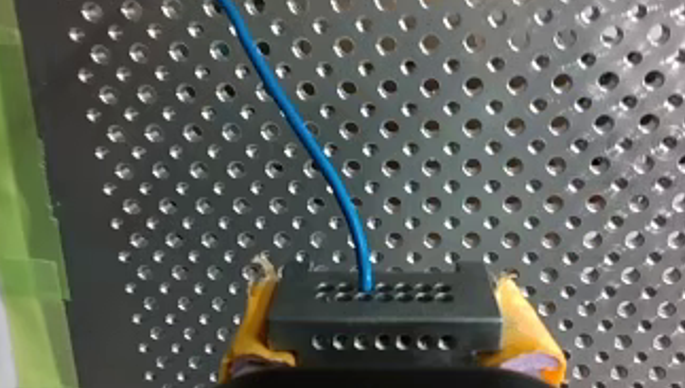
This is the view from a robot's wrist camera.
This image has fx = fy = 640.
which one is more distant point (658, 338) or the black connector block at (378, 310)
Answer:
That would be point (658, 338).
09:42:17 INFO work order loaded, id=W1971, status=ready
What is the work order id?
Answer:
The work order id is W1971.
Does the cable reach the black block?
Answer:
Yes, it does.
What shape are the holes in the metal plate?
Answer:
The holes in the plate are round.
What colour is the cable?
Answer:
Blue
